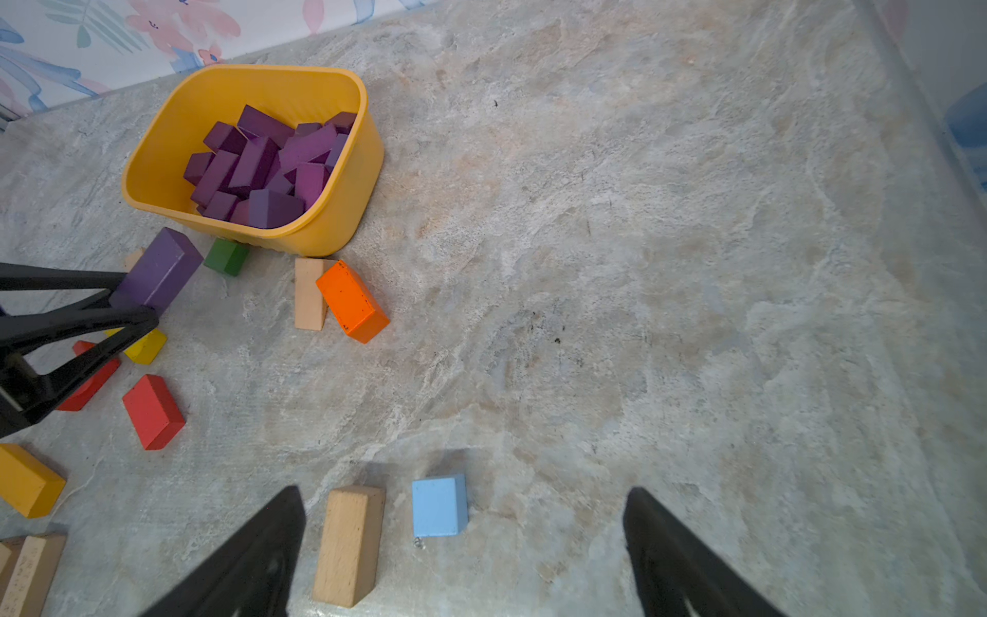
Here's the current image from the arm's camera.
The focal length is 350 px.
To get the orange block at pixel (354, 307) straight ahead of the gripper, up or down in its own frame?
down
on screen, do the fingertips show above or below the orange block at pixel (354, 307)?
below
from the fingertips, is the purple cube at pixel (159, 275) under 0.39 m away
yes
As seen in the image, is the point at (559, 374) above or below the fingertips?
above
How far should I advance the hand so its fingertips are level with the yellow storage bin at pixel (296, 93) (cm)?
35.8 cm
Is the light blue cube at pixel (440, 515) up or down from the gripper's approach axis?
down
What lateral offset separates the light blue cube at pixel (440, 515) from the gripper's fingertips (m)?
0.023 m left
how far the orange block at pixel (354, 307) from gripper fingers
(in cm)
23.3 cm
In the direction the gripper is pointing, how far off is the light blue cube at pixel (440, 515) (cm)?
9.1 cm
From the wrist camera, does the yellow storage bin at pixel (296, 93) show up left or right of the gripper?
left
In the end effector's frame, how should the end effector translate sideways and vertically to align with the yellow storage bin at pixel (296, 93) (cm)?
18.8 cm left and 11.4 cm up
